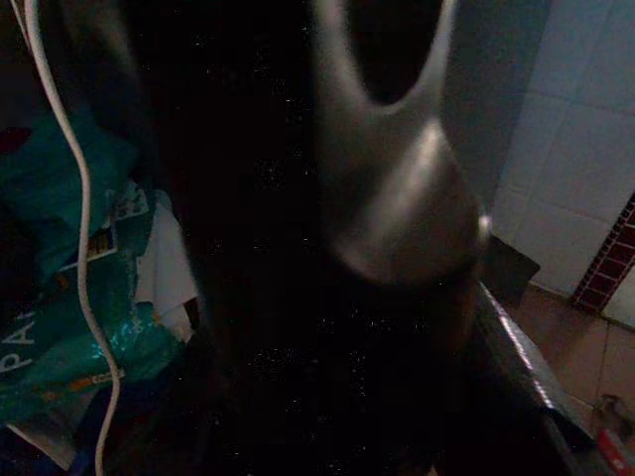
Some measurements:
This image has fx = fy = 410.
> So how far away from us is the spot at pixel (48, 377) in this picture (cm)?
36.3cm
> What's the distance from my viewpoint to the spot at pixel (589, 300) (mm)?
1000mm
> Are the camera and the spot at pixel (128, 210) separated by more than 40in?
no
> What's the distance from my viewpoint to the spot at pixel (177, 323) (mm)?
420mm
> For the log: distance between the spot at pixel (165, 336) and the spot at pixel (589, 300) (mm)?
1021mm
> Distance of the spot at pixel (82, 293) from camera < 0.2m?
no
